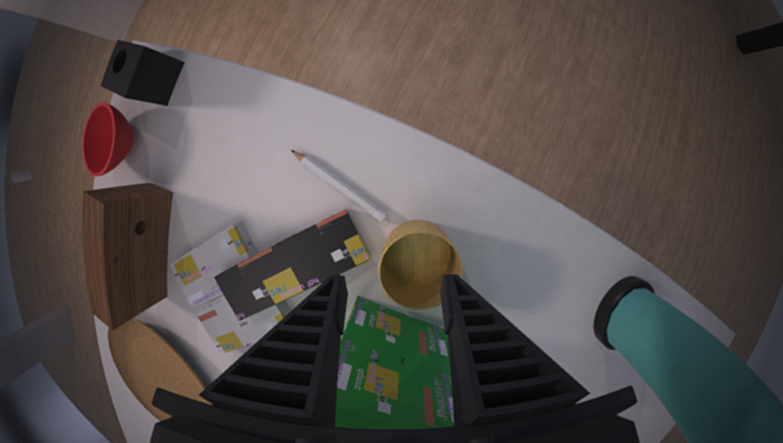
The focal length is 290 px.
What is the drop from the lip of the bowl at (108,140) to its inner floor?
0.04m
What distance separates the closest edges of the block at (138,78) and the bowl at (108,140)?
0.02m
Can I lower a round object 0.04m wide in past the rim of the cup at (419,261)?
Yep
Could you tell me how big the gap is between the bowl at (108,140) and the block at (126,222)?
0.04m
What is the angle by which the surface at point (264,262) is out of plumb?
80°
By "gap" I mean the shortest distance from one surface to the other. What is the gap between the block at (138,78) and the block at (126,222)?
0.09m
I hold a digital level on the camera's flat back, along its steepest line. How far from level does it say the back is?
10°
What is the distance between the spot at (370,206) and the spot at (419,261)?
0.07m
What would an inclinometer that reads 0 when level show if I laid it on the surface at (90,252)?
0°
